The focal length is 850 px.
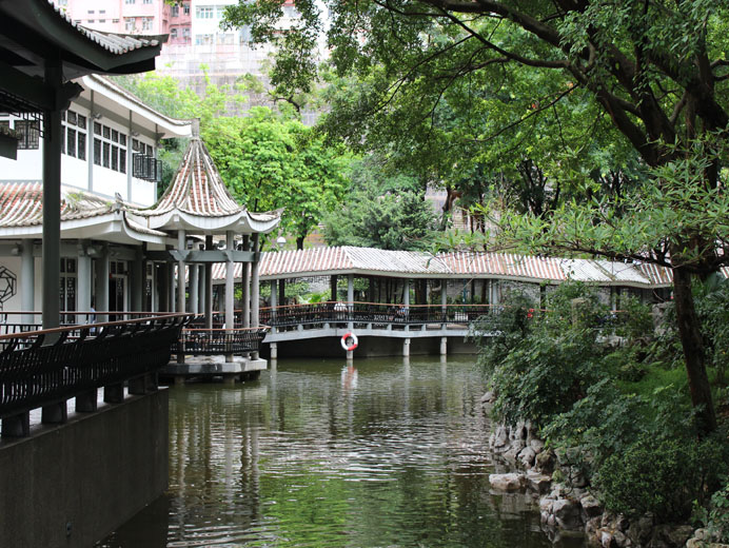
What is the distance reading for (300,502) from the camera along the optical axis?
10.9 metres

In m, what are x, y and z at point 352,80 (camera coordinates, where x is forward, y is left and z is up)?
(37.25, 0.53, 8.49)

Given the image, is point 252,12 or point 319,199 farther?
point 319,199

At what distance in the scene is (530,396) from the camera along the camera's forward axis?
12.1 meters

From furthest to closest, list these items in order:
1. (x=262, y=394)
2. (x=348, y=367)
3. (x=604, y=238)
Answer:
(x=348, y=367) > (x=262, y=394) > (x=604, y=238)

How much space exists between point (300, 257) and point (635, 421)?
80.9 ft

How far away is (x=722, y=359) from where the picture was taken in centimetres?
1094

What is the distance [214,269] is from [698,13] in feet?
94.7

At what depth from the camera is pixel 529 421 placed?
506 inches

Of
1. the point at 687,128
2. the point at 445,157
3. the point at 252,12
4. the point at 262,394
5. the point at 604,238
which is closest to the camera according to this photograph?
the point at 604,238

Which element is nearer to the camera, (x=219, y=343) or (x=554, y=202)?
(x=219, y=343)

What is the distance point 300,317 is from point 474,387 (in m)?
10.3

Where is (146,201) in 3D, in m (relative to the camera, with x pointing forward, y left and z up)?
(26.77, 6.87, 2.28)

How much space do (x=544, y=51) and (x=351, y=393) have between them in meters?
10.4

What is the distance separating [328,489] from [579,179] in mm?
6323

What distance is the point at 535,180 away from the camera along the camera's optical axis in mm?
38281

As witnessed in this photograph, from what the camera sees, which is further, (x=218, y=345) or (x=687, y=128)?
(x=218, y=345)

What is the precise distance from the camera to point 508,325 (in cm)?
1630

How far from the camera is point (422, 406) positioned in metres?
19.6

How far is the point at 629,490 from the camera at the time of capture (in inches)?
334

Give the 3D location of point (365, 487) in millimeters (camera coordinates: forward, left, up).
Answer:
(11680, -7, -2938)

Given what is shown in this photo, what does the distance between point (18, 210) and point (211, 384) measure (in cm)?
689

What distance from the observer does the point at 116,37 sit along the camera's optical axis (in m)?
10.4
